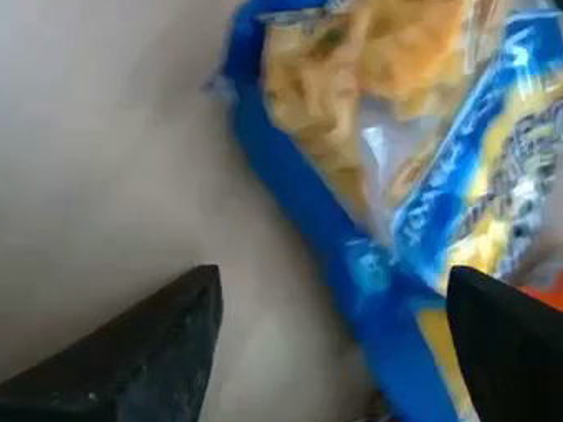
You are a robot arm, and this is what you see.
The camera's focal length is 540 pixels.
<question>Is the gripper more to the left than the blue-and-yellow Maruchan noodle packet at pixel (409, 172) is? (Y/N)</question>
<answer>Y.</answer>
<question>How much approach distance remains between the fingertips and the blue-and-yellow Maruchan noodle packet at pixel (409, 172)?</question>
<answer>About 7mm.</answer>
